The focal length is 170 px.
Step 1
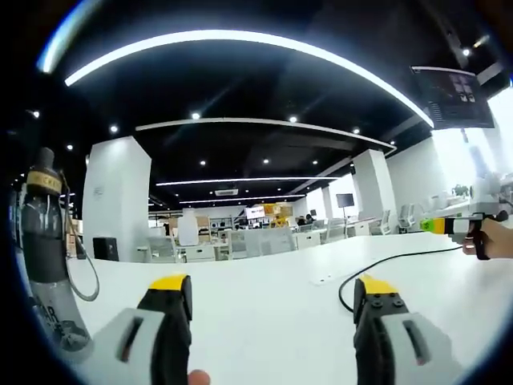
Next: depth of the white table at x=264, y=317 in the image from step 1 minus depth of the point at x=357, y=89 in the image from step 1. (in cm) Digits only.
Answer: -189
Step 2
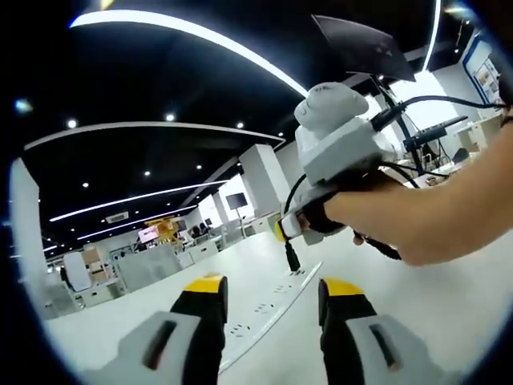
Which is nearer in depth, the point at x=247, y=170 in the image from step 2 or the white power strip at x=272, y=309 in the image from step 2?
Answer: white power strip at x=272, y=309 in the image from step 2
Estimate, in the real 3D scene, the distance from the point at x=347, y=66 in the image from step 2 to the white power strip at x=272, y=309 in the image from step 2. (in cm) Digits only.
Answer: 76
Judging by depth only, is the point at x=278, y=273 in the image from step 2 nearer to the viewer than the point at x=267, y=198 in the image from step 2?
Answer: Yes.
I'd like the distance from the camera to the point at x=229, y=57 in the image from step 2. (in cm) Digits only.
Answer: 167
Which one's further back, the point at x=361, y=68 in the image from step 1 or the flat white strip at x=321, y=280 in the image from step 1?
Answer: point at x=361, y=68 in the image from step 1
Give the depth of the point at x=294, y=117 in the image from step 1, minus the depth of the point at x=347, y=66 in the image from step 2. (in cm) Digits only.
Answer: 206
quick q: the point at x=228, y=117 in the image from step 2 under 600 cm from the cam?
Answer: Yes.
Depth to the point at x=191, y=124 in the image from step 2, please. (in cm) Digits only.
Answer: 248
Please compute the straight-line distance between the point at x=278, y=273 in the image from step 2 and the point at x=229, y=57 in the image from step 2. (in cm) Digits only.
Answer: 253
